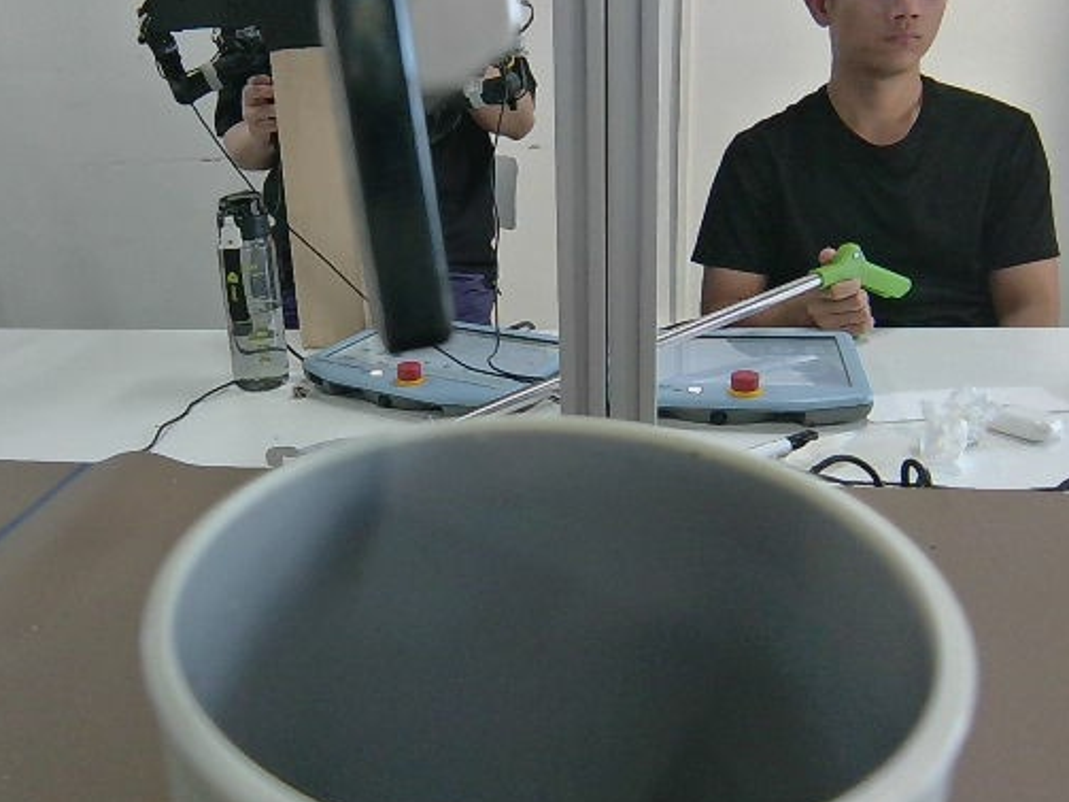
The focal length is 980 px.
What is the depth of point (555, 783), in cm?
15.0
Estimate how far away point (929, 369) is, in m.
1.13
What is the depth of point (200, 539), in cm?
12.3
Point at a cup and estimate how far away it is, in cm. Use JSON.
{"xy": [570, 639], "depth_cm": 14.7}
